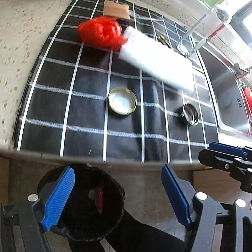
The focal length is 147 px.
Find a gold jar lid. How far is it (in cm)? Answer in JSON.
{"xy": [122, 100], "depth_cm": 20.6}
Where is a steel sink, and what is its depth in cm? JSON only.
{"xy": [227, 90], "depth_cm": 57.4}
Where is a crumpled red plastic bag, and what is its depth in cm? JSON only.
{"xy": [101, 32], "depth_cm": 17.7}
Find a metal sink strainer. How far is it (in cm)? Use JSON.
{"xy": [190, 112], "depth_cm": 25.0}
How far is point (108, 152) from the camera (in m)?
0.180
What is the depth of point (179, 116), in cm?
24.4
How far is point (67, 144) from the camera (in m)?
0.164
